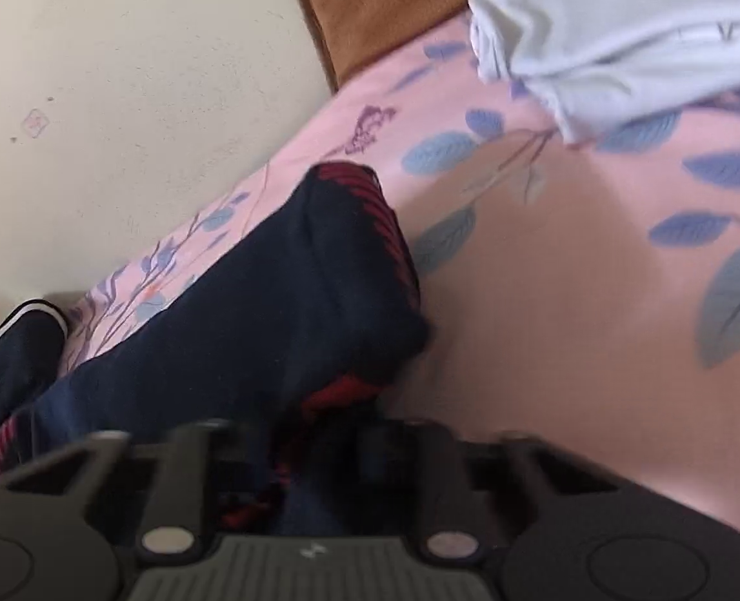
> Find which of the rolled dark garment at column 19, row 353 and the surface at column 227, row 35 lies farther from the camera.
rolled dark garment at column 19, row 353
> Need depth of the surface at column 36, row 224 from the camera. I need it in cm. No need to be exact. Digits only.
47
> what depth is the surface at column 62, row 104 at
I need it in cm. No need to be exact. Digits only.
39
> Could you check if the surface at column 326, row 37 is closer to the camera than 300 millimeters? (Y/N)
N.
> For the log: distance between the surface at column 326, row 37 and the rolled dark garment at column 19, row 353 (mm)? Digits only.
538
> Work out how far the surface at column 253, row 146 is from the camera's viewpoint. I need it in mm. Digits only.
411
